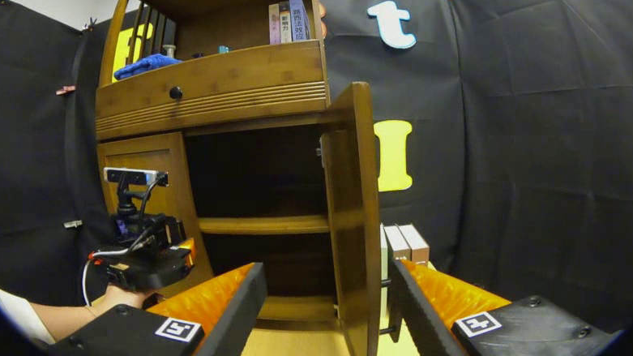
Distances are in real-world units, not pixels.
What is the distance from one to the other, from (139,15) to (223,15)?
332 mm

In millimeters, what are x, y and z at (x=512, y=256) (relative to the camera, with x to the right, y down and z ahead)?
(780, 393, 787)

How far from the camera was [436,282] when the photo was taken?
11.2cm

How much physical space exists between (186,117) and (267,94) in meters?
0.17

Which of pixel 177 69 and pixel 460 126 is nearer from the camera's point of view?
pixel 177 69

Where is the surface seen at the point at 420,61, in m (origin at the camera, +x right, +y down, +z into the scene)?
(0.448, -0.556, 0.940)

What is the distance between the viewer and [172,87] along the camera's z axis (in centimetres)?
43.1

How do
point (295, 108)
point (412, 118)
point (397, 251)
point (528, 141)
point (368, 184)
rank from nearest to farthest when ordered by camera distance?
1. point (368, 184)
2. point (295, 108)
3. point (397, 251)
4. point (528, 141)
5. point (412, 118)

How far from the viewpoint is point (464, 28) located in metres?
0.86

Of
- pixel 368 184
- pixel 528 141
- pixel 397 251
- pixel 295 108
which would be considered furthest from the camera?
pixel 528 141

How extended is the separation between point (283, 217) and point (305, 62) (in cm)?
36.4

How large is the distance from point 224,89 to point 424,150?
0.85 metres

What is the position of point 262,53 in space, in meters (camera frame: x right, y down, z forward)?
(-0.102, -0.255, 0.417)

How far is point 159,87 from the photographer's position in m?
0.43

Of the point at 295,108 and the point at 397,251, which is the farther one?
the point at 397,251

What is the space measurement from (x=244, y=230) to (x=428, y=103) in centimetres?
90.7

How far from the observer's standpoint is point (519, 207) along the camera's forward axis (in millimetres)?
766

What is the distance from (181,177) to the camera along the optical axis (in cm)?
46.1

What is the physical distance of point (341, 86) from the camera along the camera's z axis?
946 mm

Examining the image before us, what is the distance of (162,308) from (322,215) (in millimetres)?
471

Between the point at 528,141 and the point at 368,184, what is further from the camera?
the point at 528,141

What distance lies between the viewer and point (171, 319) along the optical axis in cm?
7.7

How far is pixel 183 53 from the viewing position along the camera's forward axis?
0.77m
